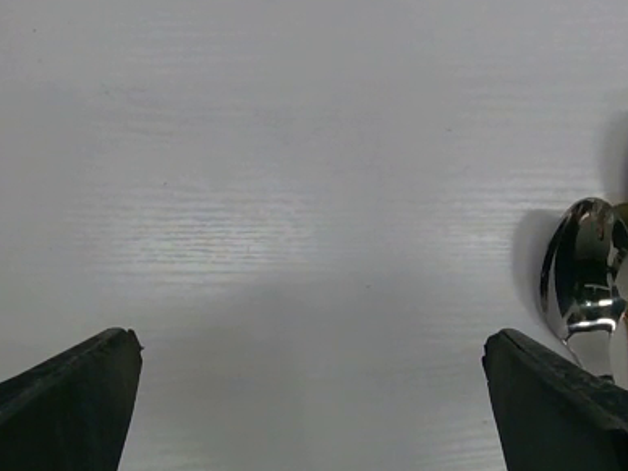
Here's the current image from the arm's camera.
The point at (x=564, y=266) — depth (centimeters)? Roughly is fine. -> 24 cm.
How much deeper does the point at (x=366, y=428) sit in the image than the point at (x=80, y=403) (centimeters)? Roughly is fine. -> 13 cm.
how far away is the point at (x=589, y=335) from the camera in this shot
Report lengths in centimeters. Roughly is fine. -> 25 cm.
